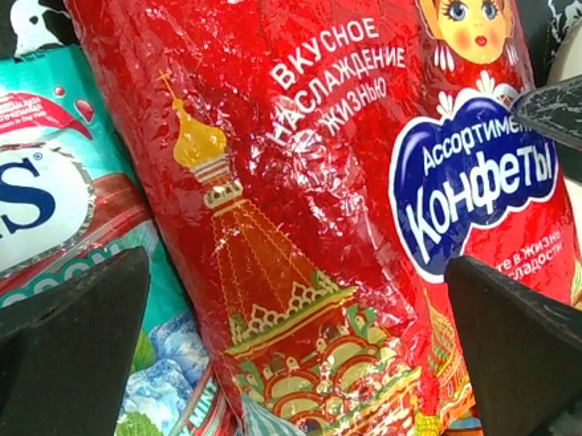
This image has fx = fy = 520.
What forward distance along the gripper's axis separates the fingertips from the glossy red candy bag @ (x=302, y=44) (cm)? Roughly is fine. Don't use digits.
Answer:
Five centimetres
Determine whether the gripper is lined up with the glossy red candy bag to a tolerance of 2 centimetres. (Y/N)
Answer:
N
